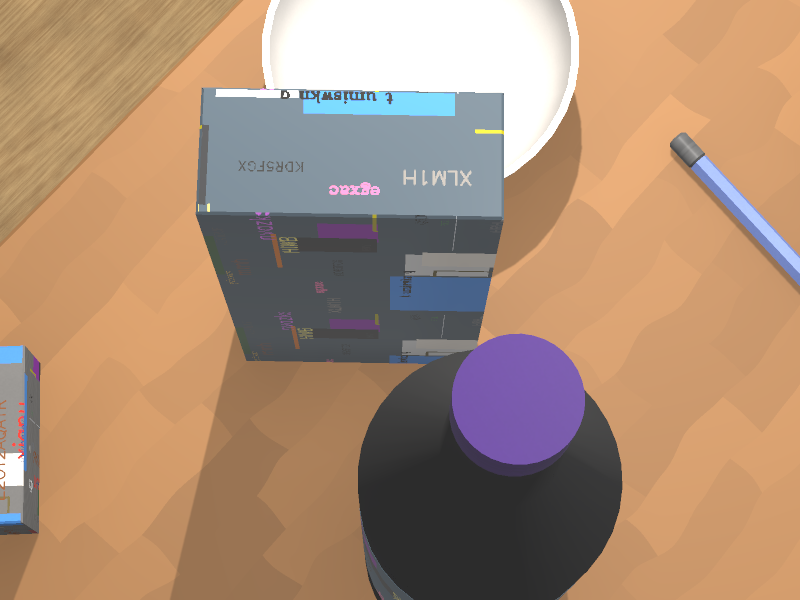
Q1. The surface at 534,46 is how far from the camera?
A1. 731mm

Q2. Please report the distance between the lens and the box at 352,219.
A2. 525mm

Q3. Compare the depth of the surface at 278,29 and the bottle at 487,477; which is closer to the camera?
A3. the bottle at 487,477

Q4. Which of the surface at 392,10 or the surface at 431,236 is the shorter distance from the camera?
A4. the surface at 431,236

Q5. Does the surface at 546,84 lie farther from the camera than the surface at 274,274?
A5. yes

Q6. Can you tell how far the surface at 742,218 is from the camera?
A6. 723mm

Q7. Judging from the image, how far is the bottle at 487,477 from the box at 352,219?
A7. 123mm

